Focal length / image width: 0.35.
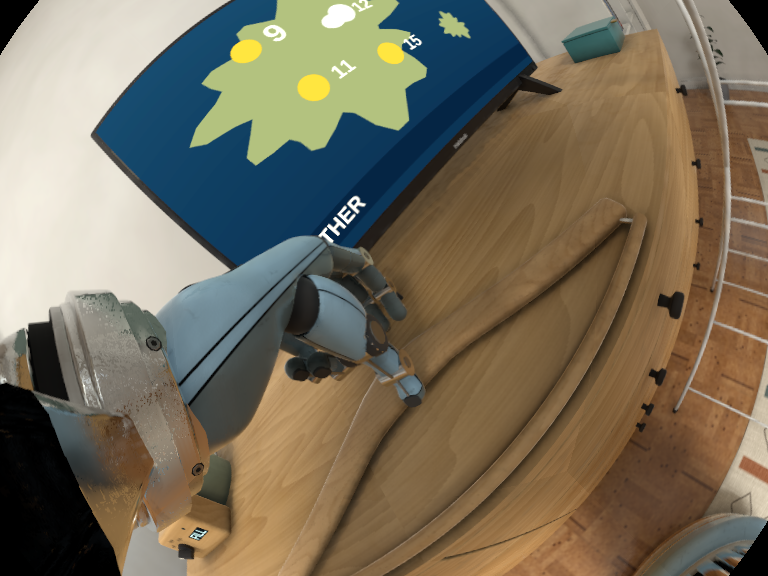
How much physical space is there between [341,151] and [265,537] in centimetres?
47.5

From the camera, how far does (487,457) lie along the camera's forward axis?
0.131 m

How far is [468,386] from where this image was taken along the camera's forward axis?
176 millimetres

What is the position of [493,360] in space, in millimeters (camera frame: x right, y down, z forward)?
(77, 51, 175)

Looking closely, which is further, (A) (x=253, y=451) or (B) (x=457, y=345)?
(A) (x=253, y=451)

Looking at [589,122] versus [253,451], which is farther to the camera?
[253,451]

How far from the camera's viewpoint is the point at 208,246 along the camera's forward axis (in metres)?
0.278

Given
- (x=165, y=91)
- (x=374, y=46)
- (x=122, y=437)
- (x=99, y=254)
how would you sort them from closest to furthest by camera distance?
1. (x=122, y=437)
2. (x=165, y=91)
3. (x=374, y=46)
4. (x=99, y=254)

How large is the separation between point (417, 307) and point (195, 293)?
23.6 centimetres

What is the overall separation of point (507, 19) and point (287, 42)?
2.850 feet

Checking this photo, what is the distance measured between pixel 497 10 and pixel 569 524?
1684mm

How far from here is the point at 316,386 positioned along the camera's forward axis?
32.5 cm

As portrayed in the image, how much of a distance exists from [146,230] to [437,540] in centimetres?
60.6

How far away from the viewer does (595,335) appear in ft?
0.385

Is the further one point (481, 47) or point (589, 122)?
point (481, 47)

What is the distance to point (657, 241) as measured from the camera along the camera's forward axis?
12.7cm

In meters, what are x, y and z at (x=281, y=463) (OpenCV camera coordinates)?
(-0.125, 0.214, 0.265)

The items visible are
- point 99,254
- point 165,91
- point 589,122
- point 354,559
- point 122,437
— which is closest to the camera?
point 122,437

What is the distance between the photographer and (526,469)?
110 millimetres

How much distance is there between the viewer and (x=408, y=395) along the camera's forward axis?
6.25 inches

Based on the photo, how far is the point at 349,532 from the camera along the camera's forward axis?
0.148 m

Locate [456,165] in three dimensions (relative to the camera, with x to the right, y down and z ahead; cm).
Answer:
(13.8, -23.3, 46.6)
